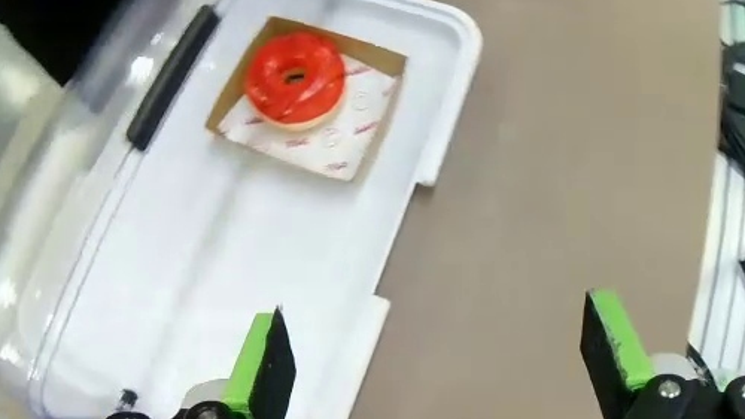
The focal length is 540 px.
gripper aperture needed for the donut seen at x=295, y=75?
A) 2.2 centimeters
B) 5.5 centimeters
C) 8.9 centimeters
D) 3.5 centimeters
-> C
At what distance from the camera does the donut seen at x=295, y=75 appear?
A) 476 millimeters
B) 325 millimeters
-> A
